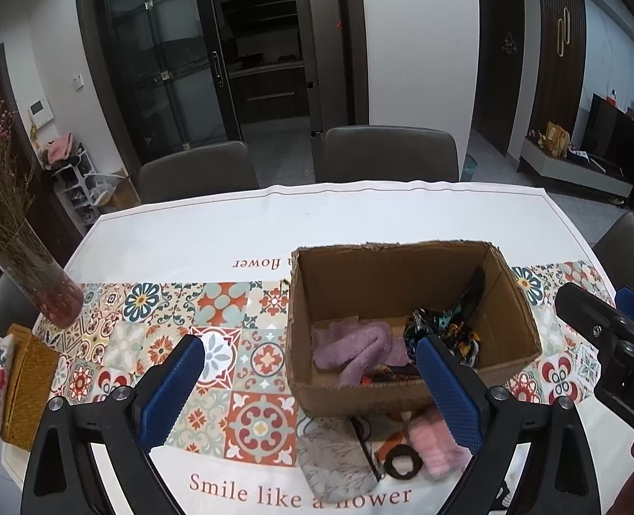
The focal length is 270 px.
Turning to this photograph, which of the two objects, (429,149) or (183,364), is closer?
(183,364)

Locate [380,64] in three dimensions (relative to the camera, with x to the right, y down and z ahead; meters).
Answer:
(0.315, -0.938, 1.044)

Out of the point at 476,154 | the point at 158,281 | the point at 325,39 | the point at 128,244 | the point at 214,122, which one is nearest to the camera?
the point at 158,281

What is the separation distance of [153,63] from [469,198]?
172.0cm

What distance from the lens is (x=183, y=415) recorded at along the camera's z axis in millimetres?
301

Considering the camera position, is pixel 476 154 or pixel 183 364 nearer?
pixel 183 364

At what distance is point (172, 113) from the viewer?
1.320 metres

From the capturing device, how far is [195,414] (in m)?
0.303

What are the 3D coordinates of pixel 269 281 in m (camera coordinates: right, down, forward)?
(-0.082, 0.041, 0.462)

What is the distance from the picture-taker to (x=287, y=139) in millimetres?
2701

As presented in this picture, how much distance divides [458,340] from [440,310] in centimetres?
6.9

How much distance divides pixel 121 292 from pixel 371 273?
0.510 metres

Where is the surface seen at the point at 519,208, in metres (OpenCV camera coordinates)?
(0.528, -0.129, 0.553)

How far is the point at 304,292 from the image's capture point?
12.25 inches

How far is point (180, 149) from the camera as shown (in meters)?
1.512

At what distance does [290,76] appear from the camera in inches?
107.30

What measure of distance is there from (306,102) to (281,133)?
59.0 cm

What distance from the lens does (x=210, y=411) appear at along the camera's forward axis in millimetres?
308

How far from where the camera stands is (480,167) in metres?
2.162

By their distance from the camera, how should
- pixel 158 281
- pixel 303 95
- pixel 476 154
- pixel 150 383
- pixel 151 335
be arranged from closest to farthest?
pixel 150 383, pixel 151 335, pixel 158 281, pixel 476 154, pixel 303 95

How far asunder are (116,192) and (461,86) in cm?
215.8

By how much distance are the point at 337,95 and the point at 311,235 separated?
1.199 meters

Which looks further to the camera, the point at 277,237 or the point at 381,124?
the point at 381,124
